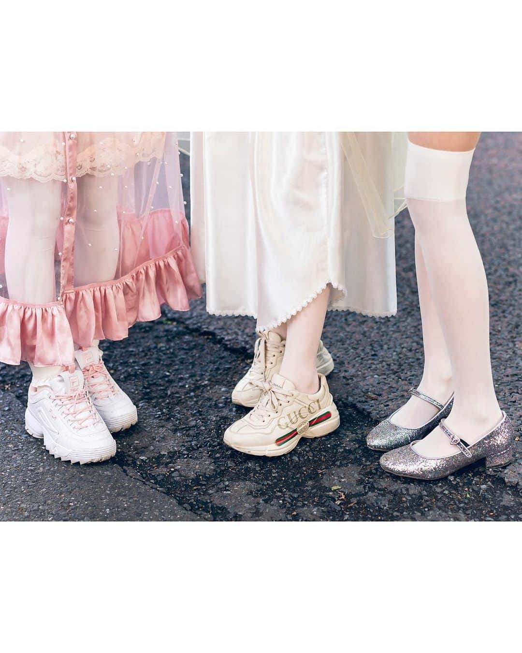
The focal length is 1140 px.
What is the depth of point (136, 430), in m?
2.174
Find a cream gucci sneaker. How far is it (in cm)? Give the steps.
Position in the image: (283, 419)
Endpoints: (224, 442), (333, 399)
Apparent size = sqrt((333 - 224)^2 + (442 - 399)^2) = 117 px
True size ≈ 21.4 cm
Depth = focal length * true size / apparent size = 1140 * 21.4 / 117 = 208.5 cm
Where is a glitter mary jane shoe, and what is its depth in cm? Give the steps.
Position in the image: (461, 457)
Endpoints: (383, 468), (514, 441)
Apparent size = sqrt((514 - 383)^2 + (468 - 441)^2) = 134 px
True size ≈ 23.2 cm
Depth = focal length * true size / apparent size = 1140 * 23.2 / 134 = 197.4 cm
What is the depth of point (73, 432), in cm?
206.6
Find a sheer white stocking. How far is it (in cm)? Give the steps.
Position in the image: (455, 289)
Endpoints: (436, 151), (473, 440)
Apparent size = sqrt((473 - 436)^2 + (440 - 151)^2) = 291 px
True size ≈ 47.8 cm
Depth = focal length * true size / apparent size = 1140 * 47.8 / 291 = 187.3 cm
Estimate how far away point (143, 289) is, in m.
2.213
